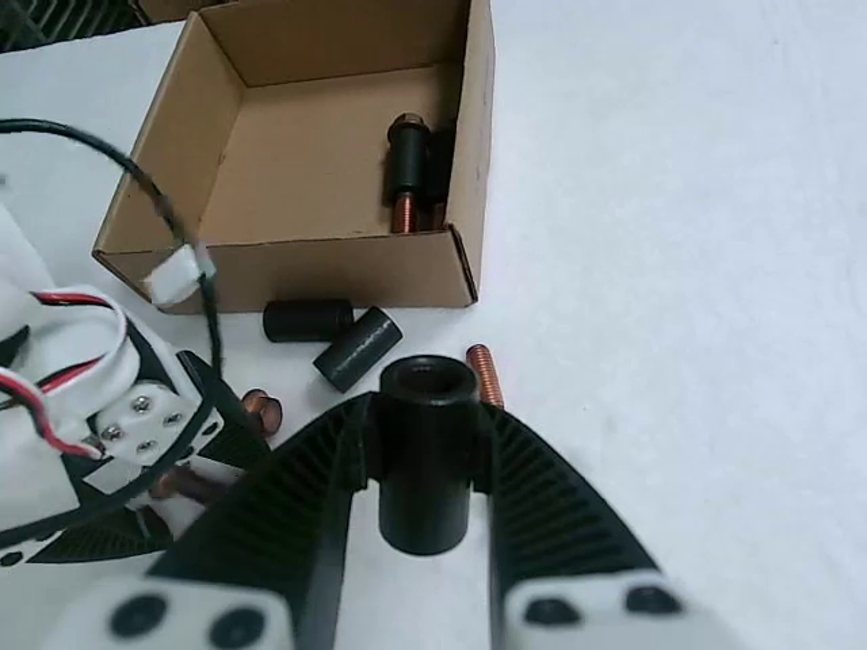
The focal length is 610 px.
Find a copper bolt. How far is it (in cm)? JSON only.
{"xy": [266, 409], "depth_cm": 23.7}
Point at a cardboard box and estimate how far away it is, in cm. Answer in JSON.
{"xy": [281, 94], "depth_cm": 34.6}
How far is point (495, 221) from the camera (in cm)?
27.6
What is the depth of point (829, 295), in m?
0.23
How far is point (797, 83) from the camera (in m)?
0.28
